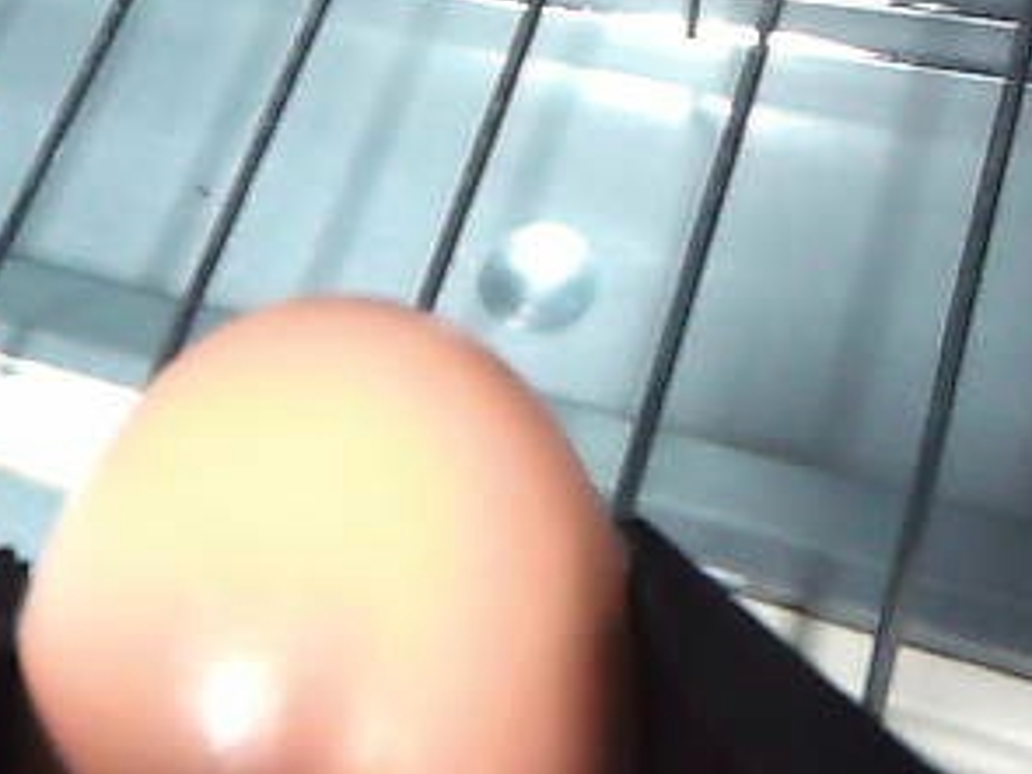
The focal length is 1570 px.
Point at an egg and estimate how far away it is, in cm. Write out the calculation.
Position in the image: (323, 642)
Opposite edges: (26, 675), (620, 675)
Apparent size = 620 - 26 = 594 px
Real size ≈ 3.6 cm
Distance from the camera = focal length * real size / apparent size = 1570 * 3.6 / 594 = 9.5 cm
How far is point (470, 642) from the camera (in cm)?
9.0
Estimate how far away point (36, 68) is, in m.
0.259
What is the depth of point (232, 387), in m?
0.102
